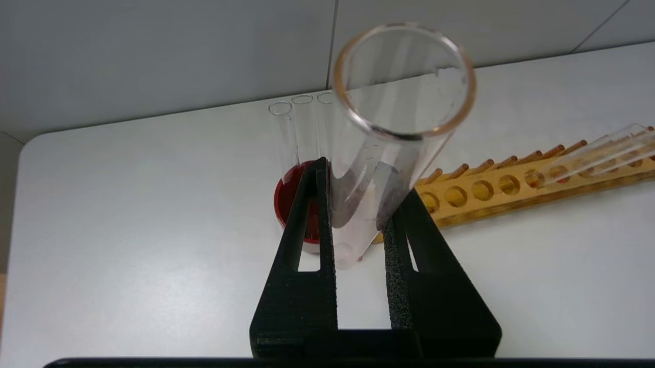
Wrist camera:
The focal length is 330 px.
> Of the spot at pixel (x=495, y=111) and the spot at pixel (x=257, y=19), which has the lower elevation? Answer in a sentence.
Of the spot at pixel (x=495, y=111) and the spot at pixel (x=257, y=19), the spot at pixel (x=495, y=111) is lower.
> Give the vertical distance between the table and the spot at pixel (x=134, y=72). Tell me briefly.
The spot at pixel (x=134, y=72) is 81 mm above the table.
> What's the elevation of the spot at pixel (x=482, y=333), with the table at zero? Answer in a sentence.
Measured up from the table, the spot at pixel (x=482, y=333) is at 315 mm.
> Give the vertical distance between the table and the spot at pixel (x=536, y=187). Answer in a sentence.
Relative to the table, the height of the spot at pixel (x=536, y=187) is 87 mm.
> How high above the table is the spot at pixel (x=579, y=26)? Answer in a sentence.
Measured up from the table, the spot at pixel (x=579, y=26) is at 56 mm.
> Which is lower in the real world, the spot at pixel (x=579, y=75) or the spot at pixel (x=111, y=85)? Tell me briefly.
The one that's lower is the spot at pixel (x=579, y=75).
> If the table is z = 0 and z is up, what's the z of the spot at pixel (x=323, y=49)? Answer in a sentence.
Measured up from the table, the spot at pixel (x=323, y=49) is at 78 mm.
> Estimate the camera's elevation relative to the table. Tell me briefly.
The camera is 387 mm above the table.
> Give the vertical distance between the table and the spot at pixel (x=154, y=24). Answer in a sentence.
Measured up from the table, the spot at pixel (x=154, y=24) is at 140 mm.
